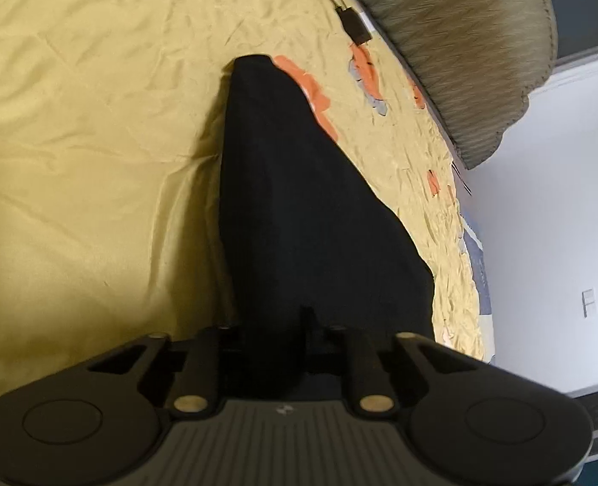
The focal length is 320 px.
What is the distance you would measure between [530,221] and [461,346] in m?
1.644

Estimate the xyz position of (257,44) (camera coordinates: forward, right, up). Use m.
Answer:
(0.226, -0.033, 0.167)

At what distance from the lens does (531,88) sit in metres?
1.210

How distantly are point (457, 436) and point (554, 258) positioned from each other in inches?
82.47

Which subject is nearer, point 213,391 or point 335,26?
point 213,391

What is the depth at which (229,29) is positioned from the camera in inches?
7.85

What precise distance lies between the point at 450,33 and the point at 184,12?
129.2cm

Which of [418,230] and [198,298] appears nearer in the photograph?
[198,298]

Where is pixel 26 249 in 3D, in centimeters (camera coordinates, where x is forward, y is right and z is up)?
(7.7, -9.2, -0.3)

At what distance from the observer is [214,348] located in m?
0.083

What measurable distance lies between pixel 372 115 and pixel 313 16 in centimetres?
16.7

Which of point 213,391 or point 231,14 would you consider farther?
point 231,14

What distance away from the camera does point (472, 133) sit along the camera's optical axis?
1.668 metres

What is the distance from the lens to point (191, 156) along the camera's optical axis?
0.146m

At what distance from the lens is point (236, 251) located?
133 millimetres

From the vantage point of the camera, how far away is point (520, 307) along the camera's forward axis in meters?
1.529

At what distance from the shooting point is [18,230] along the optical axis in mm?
75

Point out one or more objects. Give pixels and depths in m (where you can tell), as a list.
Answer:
- black pants [293, 205]
- yellow bedspread [81, 137]: 0.101 m
- headboard [463, 52]: 1.070 m
